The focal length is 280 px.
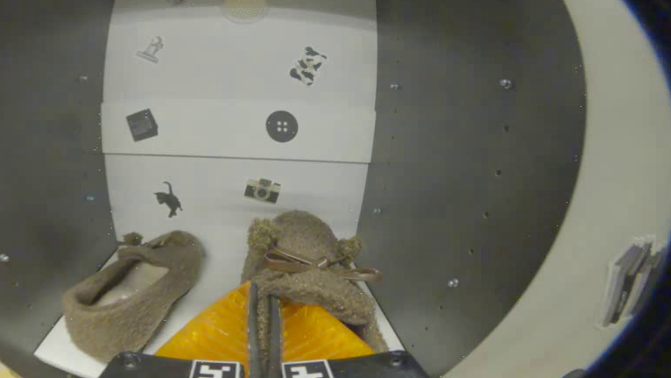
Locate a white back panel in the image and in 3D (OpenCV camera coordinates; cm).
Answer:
(232, 73), at (-11.1, -15.2, 28.0)

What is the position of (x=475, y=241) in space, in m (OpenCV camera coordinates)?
(0.106, 0.044, 0.187)

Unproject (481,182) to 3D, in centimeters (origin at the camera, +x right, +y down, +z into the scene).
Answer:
(10.8, -0.3, 18.5)

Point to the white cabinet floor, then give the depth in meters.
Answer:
(215,261), 0.336 meters

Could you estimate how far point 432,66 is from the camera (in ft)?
0.738

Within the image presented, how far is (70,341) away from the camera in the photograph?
126 millimetres

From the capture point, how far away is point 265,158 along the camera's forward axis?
32.1 centimetres

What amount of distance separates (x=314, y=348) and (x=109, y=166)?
334mm

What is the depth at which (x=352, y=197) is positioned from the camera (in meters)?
0.372

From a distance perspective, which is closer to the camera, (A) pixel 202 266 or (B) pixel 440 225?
(B) pixel 440 225

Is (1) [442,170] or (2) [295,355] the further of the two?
(1) [442,170]

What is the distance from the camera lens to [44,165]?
14.6 centimetres

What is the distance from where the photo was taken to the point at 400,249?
0.286 m

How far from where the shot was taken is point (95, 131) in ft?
0.753

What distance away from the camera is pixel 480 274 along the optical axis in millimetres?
175

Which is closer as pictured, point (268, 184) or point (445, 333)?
point (445, 333)

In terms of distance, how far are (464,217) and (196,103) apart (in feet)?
0.983

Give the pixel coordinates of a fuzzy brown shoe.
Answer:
[136,292]

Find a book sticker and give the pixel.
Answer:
(631, 279)

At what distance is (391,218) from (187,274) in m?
0.228

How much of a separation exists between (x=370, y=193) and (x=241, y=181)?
0.162 meters
